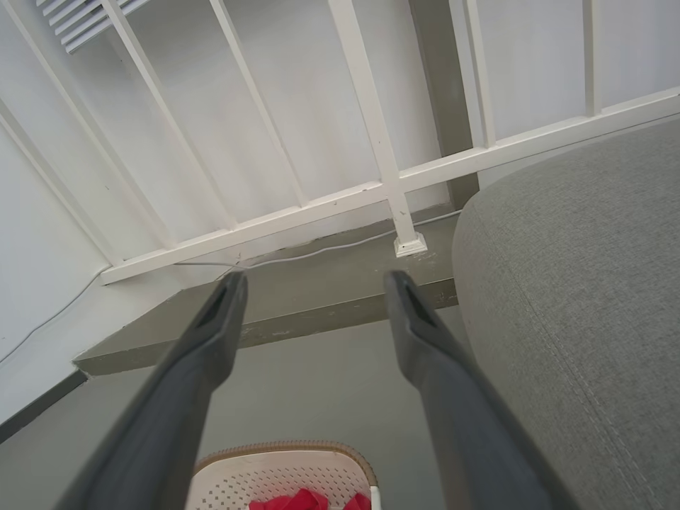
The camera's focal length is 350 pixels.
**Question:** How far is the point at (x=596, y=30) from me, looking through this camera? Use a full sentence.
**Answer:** The distance between the camera and the point at (x=596, y=30) comes out to 0.584 meters.

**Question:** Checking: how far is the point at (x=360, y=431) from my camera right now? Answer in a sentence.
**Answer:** In this image, the depth of the point at (x=360, y=431) is roughly 0.564 meters.

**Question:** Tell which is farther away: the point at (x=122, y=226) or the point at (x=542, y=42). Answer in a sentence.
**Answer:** Between the point at (x=122, y=226) and the point at (x=542, y=42), the more distant from the lens is the point at (x=122, y=226).

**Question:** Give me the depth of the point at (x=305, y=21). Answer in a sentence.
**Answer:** Looking through the camera, the point at (x=305, y=21) is about 0.792 meters away.

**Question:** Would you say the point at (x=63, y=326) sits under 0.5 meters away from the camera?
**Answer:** nope

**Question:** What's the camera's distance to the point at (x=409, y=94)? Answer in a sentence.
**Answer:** From where the picture was taken, the point at (x=409, y=94) is about 0.873 meters away.

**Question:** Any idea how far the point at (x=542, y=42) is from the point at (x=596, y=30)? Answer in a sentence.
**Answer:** The distance separating the point at (x=542, y=42) and the point at (x=596, y=30) is roughly 0.197 meters.

